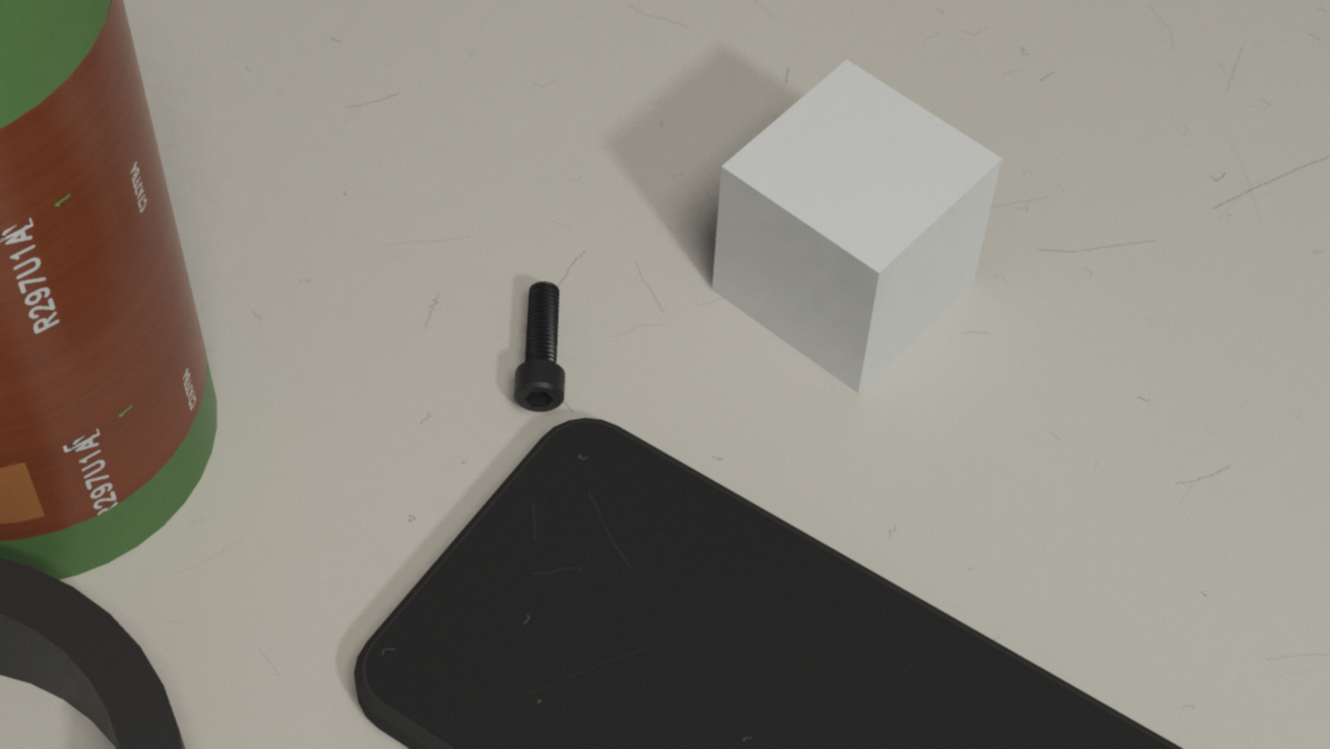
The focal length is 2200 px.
The cube at [852, 223] sits 0.389m from the camera.
The real-world distance between the cube at [852, 223] and the bolt at [541, 353] is approximately 0.063m.
The estimated depth of the spot at pixel [552, 96] from the camera is 0.453m.
From where the picture was taken, the bolt at [541, 353] is about 0.406m away.
The z-distance from the camera to the spot at pixel [487, 211] is 0.435m.
In this image, the depth of the spot at pixel [439, 421] is roughly 0.405m.
